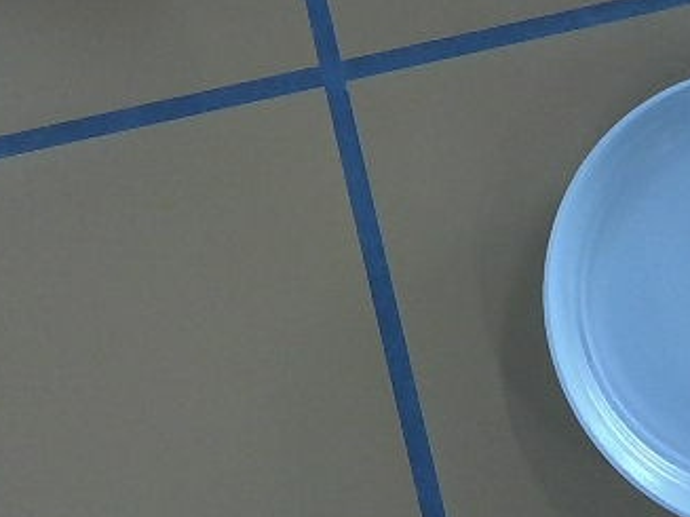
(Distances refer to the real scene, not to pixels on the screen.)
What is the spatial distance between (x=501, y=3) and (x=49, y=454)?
27.6 centimetres

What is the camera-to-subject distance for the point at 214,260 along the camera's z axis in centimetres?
43.6

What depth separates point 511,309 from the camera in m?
0.427

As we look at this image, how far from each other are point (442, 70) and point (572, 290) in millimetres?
113

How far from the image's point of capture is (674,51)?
429 mm

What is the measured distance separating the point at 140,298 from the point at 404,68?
0.153 m

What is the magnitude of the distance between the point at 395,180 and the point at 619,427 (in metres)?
0.143

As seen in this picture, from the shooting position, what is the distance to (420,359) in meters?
0.427

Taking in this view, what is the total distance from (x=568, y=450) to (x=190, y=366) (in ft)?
0.543

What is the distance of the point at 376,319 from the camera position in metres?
0.431

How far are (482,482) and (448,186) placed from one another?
127 millimetres

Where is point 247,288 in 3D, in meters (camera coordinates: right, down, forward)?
(-0.042, 0.012, 0.434)

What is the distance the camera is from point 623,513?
1.378 ft

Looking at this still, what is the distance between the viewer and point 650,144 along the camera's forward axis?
0.415 meters

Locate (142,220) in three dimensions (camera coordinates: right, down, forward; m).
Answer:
(-0.088, -0.017, 0.439)

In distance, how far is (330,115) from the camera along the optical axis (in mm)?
436

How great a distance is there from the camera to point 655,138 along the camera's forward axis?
414mm

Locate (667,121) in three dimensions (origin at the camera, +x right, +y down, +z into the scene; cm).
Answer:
(14.0, -5.9, 41.2)
